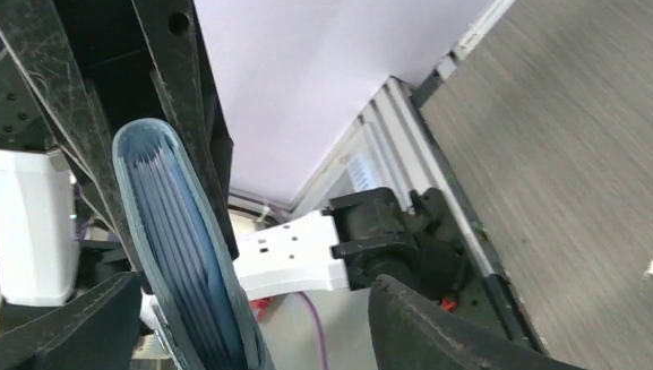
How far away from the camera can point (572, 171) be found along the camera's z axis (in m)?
0.450

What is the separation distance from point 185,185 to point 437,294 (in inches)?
15.40

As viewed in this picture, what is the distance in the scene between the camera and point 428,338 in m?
0.098

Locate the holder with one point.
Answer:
(185,252)

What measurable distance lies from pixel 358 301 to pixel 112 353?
538 millimetres

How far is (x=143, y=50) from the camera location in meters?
0.183

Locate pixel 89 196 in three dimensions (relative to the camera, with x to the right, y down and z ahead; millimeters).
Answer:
(-99, 4, 194)

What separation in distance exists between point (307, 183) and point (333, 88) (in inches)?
7.27

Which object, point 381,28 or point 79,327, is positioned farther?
point 381,28

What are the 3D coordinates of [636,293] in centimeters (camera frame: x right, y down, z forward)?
(22.2, 7.9, 37.9)

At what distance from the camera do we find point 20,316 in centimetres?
36.7

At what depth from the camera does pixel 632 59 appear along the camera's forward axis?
439 mm

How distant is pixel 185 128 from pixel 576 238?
37.4 cm

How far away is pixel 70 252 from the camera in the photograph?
368 mm

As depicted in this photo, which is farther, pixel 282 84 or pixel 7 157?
pixel 282 84

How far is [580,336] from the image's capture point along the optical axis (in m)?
0.400

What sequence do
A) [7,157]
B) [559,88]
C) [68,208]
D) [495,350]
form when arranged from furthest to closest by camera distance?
[559,88] > [68,208] > [7,157] > [495,350]

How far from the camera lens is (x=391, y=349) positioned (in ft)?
0.407
